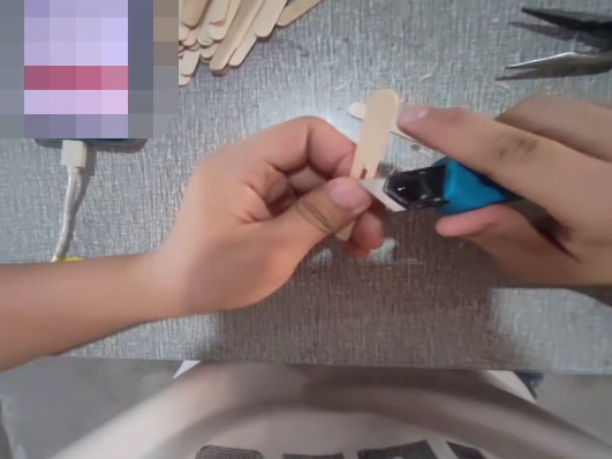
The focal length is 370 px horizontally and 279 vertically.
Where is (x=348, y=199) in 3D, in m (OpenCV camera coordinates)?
(0.015, -0.014, 0.148)

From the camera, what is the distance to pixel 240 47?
219 millimetres

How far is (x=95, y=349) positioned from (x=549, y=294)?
29.4 cm

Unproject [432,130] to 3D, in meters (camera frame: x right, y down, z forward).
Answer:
(0.045, -0.047, 0.153)

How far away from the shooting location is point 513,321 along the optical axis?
0.23 m

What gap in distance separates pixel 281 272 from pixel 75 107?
201 millimetres

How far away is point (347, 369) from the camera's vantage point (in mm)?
284

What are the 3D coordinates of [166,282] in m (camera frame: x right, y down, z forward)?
(-0.063, 0.032, 0.156)

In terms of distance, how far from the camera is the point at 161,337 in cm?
23.2

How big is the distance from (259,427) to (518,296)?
0.19m

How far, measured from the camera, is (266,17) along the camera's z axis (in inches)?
8.61

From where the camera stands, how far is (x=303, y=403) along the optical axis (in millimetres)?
244

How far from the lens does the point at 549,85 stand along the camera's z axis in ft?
0.75

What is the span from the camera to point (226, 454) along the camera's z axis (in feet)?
0.59

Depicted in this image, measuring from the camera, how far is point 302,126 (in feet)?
0.48

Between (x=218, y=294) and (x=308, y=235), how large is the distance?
0.167ft

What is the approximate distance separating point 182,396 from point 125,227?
146 millimetres
